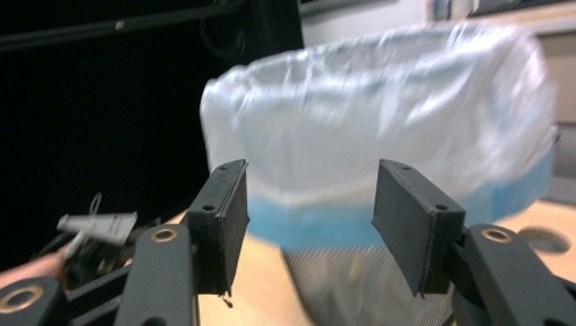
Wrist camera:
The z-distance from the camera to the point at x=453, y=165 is 148 millimetres.
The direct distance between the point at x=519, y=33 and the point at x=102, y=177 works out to 1429 millimetres.
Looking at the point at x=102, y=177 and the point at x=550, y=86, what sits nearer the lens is the point at x=550, y=86.
